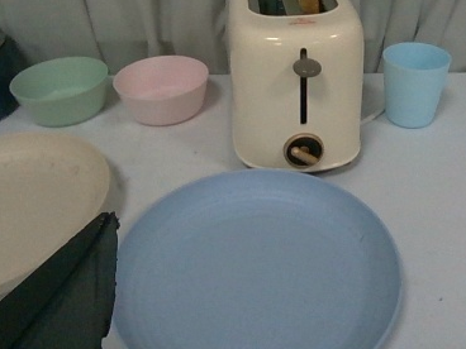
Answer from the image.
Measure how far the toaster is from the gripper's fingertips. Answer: 374 millimetres
